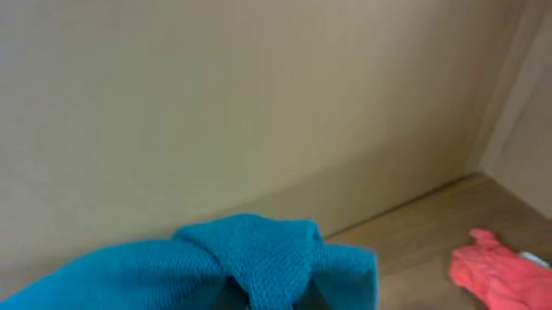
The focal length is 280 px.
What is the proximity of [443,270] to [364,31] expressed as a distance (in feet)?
1.564

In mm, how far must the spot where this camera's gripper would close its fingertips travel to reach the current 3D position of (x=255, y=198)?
389

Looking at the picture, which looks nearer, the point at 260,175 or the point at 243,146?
the point at 243,146

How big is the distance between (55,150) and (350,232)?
581 mm

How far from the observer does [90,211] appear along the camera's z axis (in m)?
0.386

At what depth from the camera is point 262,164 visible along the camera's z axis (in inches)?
17.31

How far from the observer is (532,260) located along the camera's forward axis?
484 millimetres

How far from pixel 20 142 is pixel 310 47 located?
349 millimetres

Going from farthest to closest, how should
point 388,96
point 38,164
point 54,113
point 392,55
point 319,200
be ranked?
1. point 319,200
2. point 388,96
3. point 392,55
4. point 38,164
5. point 54,113

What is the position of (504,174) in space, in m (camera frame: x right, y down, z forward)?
(0.516, 0.045, 0.616)

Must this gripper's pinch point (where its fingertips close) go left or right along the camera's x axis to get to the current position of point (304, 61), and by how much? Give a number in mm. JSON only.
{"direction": "right", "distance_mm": 40}

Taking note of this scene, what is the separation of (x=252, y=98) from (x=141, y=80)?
132 millimetres

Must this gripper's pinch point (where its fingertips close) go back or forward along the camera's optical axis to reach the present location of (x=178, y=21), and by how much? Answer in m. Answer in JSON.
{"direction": "forward", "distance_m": 0.187}

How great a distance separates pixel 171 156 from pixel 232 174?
0.097m

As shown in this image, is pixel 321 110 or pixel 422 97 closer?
pixel 321 110

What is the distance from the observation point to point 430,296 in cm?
51.2

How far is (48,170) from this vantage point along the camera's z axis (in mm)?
335

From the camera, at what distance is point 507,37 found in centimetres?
43.7

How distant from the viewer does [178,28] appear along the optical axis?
0.938 feet

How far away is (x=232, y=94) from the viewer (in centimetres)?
35.1

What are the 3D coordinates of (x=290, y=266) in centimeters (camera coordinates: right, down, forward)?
(0.5, 3.0, 7.5)

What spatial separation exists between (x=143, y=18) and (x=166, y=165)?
187 millimetres

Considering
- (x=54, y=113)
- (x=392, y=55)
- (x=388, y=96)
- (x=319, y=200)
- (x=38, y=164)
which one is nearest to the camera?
(x=54, y=113)

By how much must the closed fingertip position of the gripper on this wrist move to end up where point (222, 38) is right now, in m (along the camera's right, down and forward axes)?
(-0.055, -0.162, 0.211)

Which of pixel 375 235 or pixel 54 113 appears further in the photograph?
pixel 375 235

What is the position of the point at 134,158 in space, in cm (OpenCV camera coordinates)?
(-18.0, 0.5, 35.9)

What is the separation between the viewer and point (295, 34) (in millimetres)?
331
